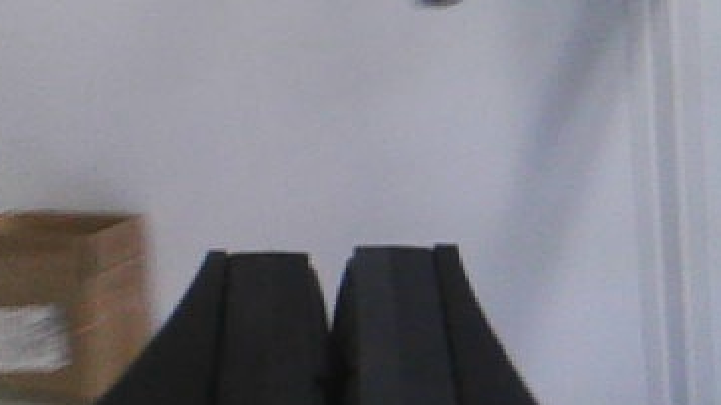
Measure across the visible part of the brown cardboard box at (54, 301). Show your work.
Actual size ≈ 24.6 cm
Opposite edges: (48, 212), (62, 400)
Size in the image = √((62 − 48)² + (400 − 212)²) = 189 px
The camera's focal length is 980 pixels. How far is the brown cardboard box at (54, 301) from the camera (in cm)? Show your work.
Distance = focal length × actual size / size in the image = 980 × 24.6 / 189 = 127.6 cm
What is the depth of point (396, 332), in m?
0.096
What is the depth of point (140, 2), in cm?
117.2
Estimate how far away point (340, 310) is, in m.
0.103
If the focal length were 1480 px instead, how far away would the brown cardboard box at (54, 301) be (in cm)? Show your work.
Distance = focal length × actual size / size in the image = 1480 × 24.6 / 189 = 192.6 cm
